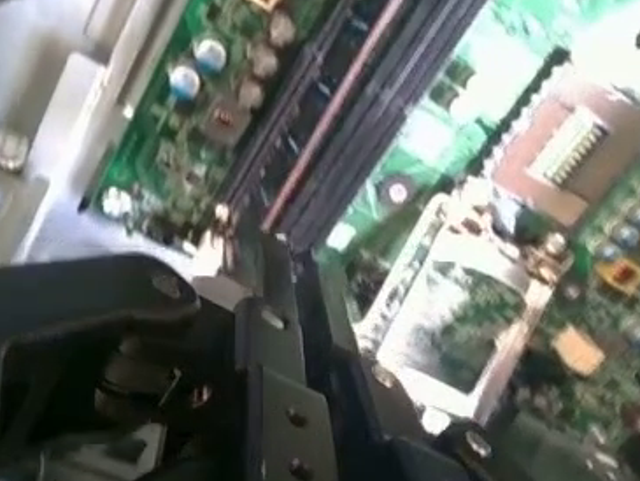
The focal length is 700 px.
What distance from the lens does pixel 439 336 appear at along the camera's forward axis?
245 millimetres

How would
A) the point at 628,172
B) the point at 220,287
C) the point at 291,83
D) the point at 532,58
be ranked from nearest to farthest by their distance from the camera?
1. the point at 220,287
2. the point at 291,83
3. the point at 532,58
4. the point at 628,172

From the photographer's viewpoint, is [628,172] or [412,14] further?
[628,172]

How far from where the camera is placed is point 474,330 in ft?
0.81

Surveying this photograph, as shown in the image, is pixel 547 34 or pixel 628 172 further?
pixel 628 172

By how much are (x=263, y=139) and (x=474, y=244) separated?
0.249ft

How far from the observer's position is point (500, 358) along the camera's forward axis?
0.23 meters

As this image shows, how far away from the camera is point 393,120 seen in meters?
0.20

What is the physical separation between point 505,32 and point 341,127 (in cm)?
5.2

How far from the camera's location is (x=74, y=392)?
94mm

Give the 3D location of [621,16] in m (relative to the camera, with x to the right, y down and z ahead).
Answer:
(0.082, -0.061, 0.203)

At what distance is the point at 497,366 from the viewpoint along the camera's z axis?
23.3cm

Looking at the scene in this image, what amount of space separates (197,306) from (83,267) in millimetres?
18

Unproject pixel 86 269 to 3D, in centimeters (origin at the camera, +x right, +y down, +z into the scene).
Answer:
(-3.4, 0.4, 10.0)

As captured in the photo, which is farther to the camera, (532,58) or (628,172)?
(628,172)

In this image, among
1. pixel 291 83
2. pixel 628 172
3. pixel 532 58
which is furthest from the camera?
pixel 628 172

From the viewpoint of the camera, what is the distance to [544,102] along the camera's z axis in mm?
210

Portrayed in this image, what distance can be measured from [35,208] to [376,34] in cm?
9.8

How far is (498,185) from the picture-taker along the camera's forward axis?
220 millimetres

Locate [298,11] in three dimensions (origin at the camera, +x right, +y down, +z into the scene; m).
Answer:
(-0.006, -0.058, 0.181)

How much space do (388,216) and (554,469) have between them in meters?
0.13

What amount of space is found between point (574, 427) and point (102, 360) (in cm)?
22.9

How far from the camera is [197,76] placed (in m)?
0.18
